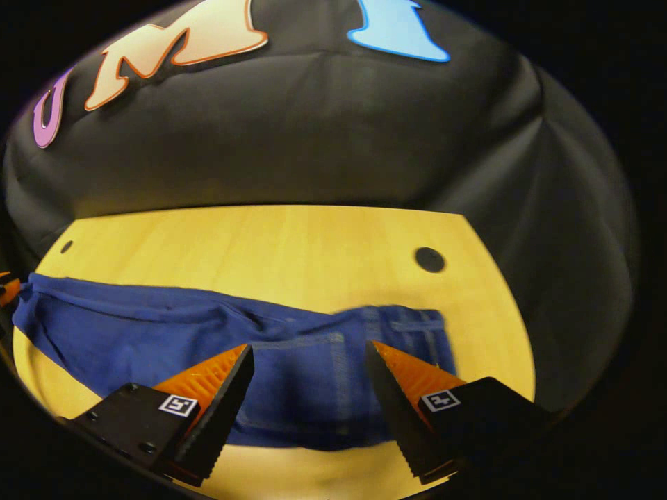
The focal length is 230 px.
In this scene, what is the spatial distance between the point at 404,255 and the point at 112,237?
0.570 m

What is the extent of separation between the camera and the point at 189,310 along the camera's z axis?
0.201 metres

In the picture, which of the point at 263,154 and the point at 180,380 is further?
the point at 263,154

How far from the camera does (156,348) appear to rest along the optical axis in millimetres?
161

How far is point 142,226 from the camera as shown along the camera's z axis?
13.76 inches

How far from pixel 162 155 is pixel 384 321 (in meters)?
0.472

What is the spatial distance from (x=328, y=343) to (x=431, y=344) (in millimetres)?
111

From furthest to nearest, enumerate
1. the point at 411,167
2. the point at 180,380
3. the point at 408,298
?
the point at 411,167
the point at 408,298
the point at 180,380

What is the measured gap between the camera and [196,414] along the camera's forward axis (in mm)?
52

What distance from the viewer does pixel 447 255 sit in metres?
0.338

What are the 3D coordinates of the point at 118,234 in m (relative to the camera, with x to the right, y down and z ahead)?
(-0.450, -0.055, 0.323)

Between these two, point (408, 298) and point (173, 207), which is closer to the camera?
point (408, 298)

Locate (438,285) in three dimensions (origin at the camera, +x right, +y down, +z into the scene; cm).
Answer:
(14.5, 5.1, 28.6)

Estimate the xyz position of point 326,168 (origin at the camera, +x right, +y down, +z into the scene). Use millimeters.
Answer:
(-9, -166, 385)

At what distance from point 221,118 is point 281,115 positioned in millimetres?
97

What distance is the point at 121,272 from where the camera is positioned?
0.812 ft

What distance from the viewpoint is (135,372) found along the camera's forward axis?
0.422ft

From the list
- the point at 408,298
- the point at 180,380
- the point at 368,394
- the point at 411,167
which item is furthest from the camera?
the point at 411,167

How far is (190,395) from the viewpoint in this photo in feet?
0.214

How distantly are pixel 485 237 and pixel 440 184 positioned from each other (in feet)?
0.788

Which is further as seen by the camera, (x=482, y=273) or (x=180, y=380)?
(x=482, y=273)

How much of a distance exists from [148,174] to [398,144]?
48.1 cm

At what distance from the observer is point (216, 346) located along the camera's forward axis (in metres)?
0.184
